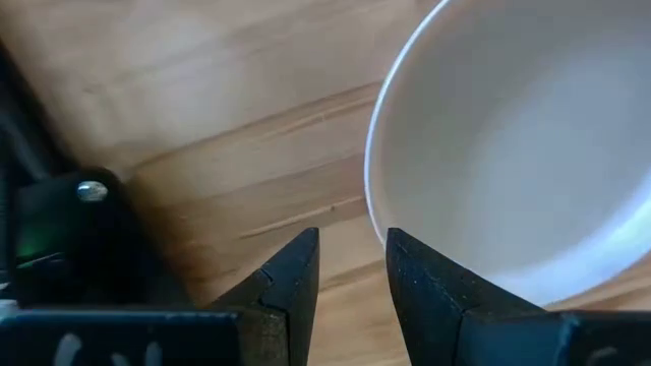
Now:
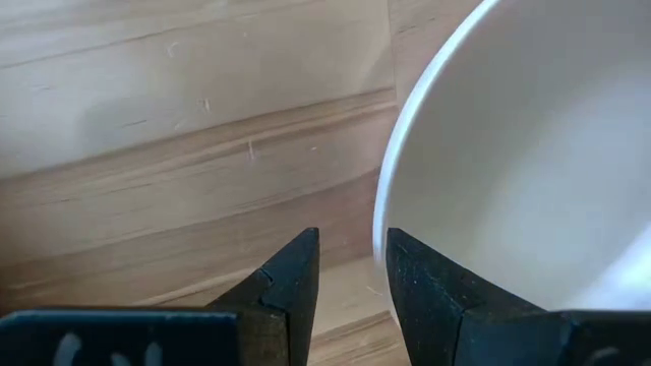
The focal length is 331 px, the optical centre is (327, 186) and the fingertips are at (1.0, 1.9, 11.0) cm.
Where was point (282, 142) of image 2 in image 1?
[343, 114]
